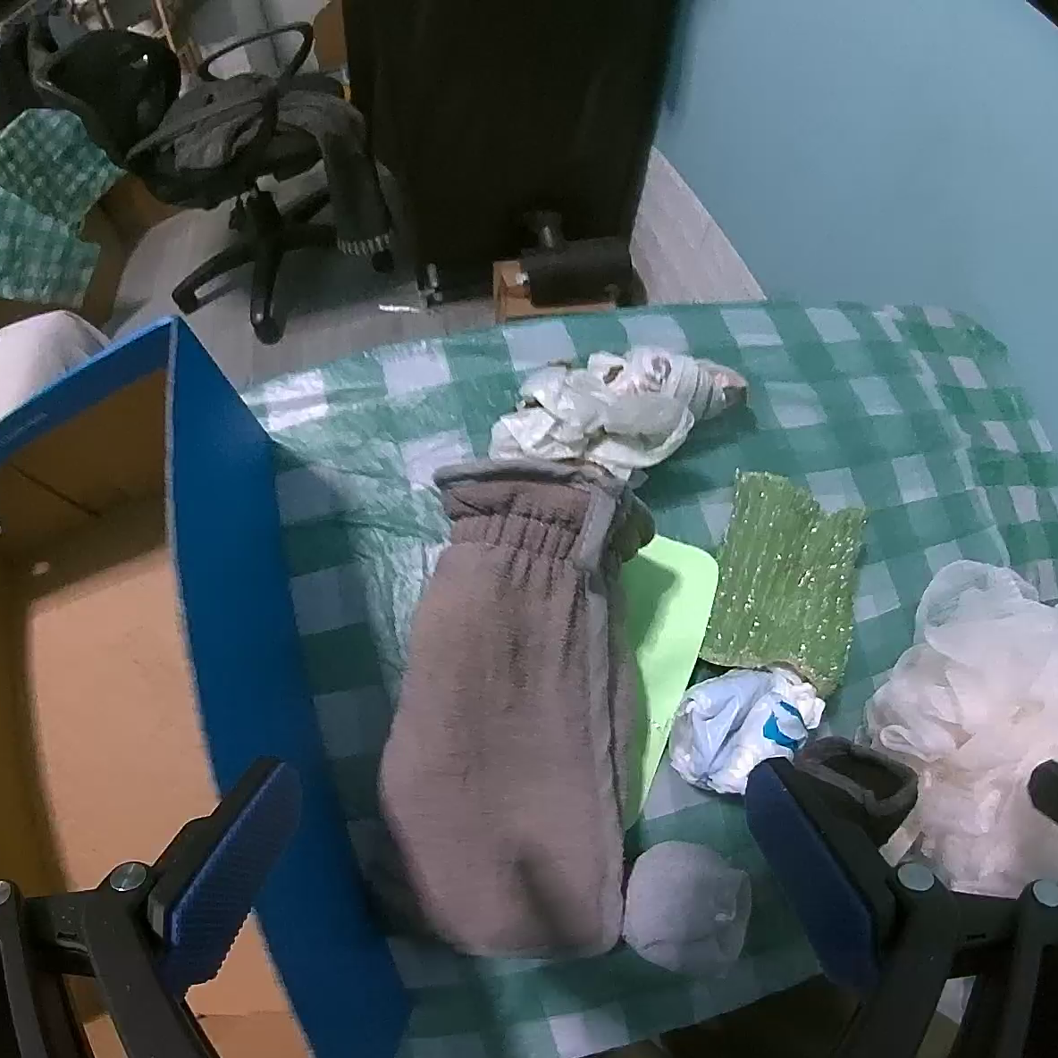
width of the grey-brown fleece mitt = 9.2 centimeters
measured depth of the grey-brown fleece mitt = 20.0 centimeters
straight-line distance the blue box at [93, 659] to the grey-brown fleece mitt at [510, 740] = 24.3 centimeters
